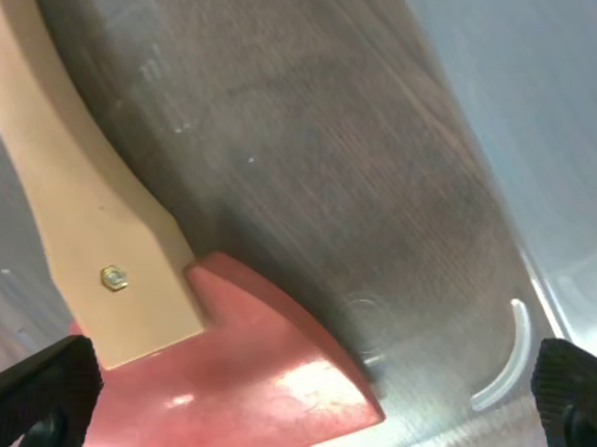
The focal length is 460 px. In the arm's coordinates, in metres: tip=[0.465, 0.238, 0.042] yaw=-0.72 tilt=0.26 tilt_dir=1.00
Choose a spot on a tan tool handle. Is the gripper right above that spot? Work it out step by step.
Tan tool handle: pixel (105, 223)
Spot straight below the gripper: (317, 278)
Offset right in the picture ≈ -0.056 m
Offset up in the picture ≈ 0.023 m
Picture right, in the arm's axes = (cos(yaw), sin(yaw)) = (cos(-0.72), sin(-0.72)) = (0.752, -0.659)
Picture up, in the arm's axes = (-sin(yaw), cos(yaw)) = (0.659, 0.752)
Move = offset right × picture right + offset up × picture up = -0.056 × (0.752, -0.659) + 0.023 × (0.659, 0.752) = (-0.027, 0.054) m
Target = tip + move = (0.465, 0.238) + (-0.027, 0.054) = (0.438, 0.292) m
Length of the move = √((-0.027)² + 0.054²) = 0.060 m
Lined up (within 0.02 m)? 0.060 ≥ 0.02, so no
